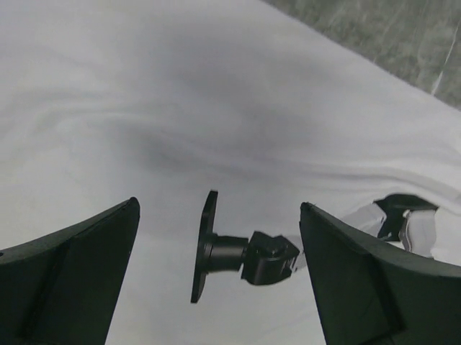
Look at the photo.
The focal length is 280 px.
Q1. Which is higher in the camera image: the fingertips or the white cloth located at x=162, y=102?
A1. The white cloth located at x=162, y=102

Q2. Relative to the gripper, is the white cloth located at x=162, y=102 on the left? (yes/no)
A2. Yes

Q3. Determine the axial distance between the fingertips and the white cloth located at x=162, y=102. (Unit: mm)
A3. Roughly 80 mm

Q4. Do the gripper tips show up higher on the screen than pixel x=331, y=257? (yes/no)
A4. Yes

